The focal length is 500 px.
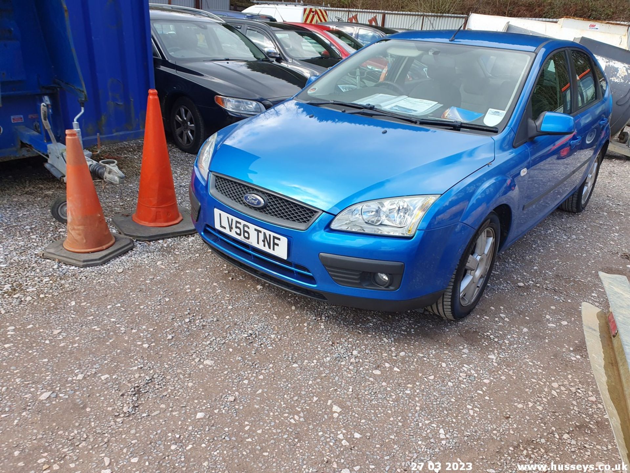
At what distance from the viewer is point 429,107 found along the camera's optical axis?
11.0 ft

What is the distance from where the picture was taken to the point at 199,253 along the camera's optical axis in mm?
3604

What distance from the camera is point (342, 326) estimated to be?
295 cm

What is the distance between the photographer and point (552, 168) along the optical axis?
3.62 meters

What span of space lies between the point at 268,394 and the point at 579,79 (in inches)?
146

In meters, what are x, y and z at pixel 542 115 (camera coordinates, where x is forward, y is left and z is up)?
(3.22, -1.46, 0.78)

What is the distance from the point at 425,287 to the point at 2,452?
6.57ft

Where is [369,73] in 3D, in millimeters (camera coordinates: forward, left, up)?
(3822, -416, 1244)

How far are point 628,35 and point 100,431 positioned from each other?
1341 cm

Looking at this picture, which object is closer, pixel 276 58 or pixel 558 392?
pixel 558 392

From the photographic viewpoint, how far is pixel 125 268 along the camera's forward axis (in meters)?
3.31

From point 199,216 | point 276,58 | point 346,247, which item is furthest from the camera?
point 276,58

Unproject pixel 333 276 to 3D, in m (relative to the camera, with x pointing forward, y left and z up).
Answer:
(2.60, -0.09, -0.21)

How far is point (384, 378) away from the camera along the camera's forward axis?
255cm

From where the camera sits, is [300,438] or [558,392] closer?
[300,438]

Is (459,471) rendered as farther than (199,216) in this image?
No

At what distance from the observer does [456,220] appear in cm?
257

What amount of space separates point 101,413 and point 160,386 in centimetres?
28

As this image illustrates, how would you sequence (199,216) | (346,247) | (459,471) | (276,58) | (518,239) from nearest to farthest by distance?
1. (459,471)
2. (346,247)
3. (199,216)
4. (518,239)
5. (276,58)

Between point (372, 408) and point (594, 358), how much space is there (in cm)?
117

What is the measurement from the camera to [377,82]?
12.3 ft

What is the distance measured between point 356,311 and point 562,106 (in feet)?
7.44

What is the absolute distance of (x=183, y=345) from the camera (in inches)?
104
